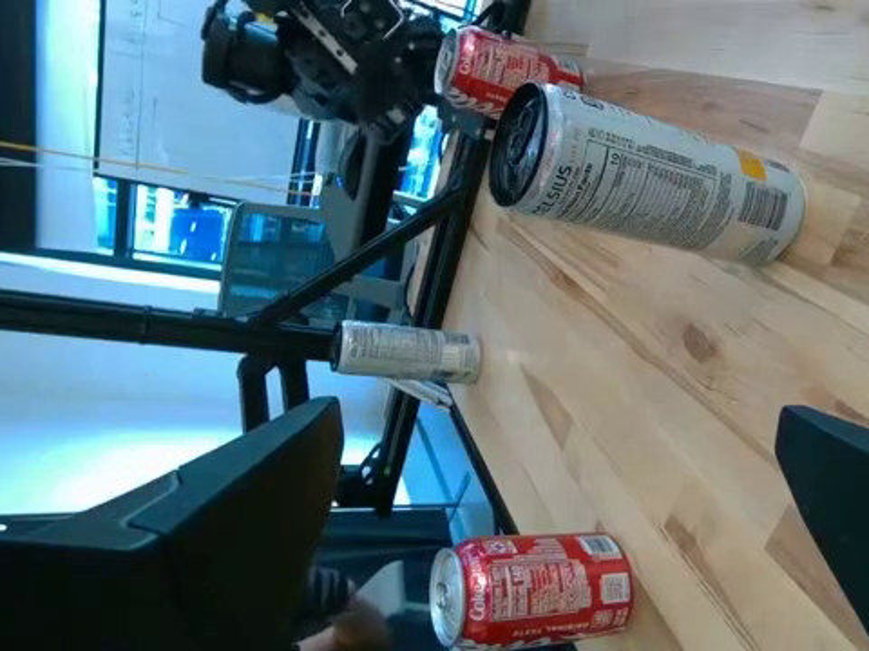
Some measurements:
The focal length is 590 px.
(1) In this view, are the fingertips located to the left of the pale can seen at <598, 169>?
Solution: yes
(2) so is the red can seen at <529, 590> more than 0.68 meters from the fingertips in a straight line or what?
Solution: no
(3) Is the pale can seen at <598, 169> down or up from the red can seen at <529, 590>, going by the image?
Solution: up
